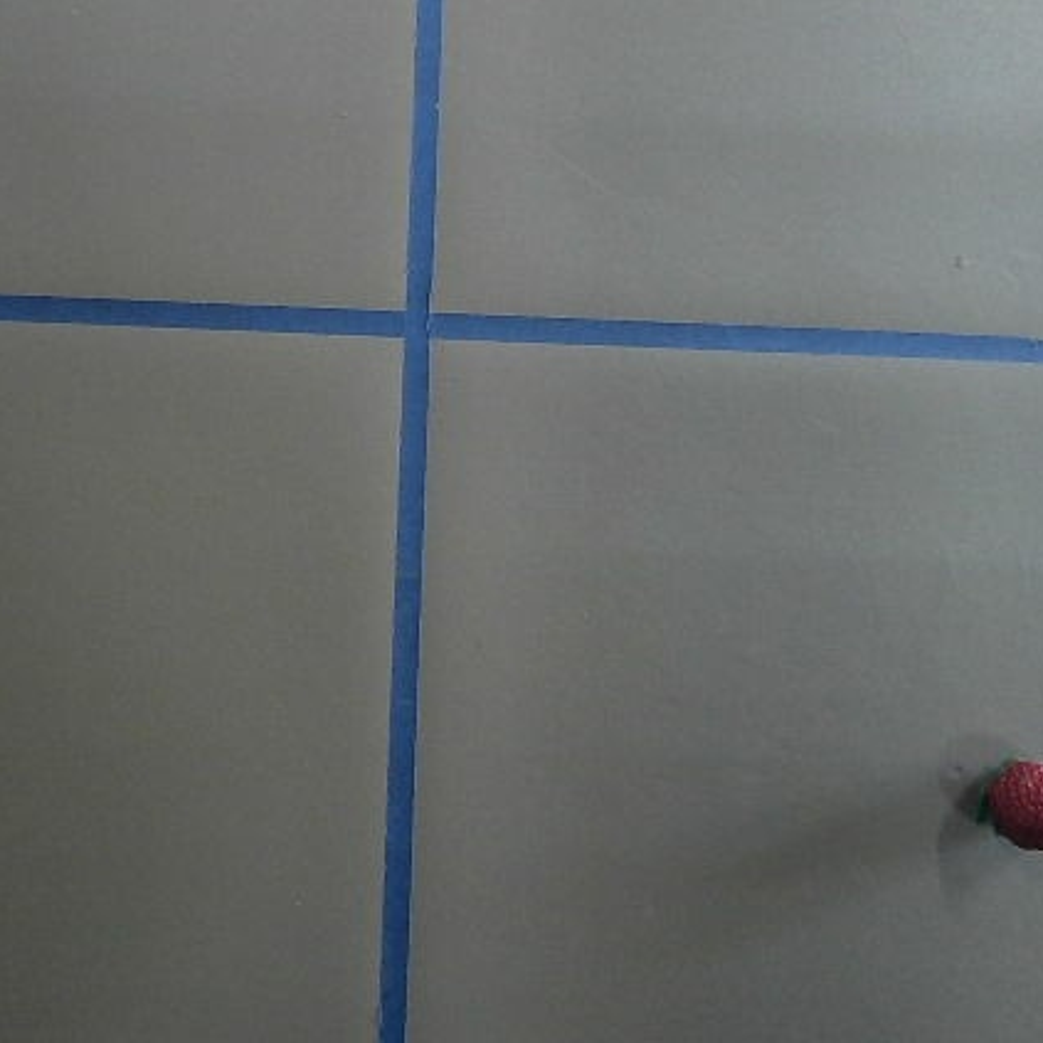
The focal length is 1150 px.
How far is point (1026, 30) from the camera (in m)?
0.444
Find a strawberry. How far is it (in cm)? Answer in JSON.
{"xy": [1031, 797], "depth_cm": 40.1}
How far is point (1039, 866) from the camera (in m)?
0.426
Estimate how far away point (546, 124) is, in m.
0.436
